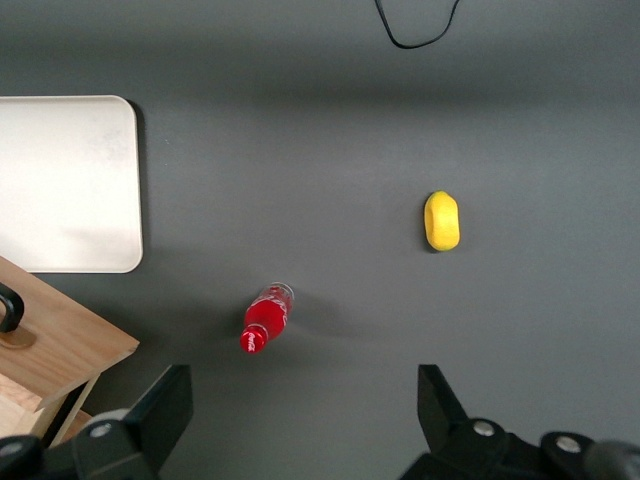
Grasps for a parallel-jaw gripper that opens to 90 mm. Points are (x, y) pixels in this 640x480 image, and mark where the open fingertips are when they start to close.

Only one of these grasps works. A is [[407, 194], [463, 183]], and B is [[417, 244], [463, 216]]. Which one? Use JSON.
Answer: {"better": "B", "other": "slips"}

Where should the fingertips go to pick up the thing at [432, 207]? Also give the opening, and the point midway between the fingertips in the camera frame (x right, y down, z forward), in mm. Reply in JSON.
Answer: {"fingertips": [[415, 218], [461, 221]], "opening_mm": 68, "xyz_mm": [168, -30, 568]}

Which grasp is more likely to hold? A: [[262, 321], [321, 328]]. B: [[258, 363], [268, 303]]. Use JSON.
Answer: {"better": "B", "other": "finger_hits_object"}

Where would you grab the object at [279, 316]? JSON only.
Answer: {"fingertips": [[228, 321], [289, 335]]}

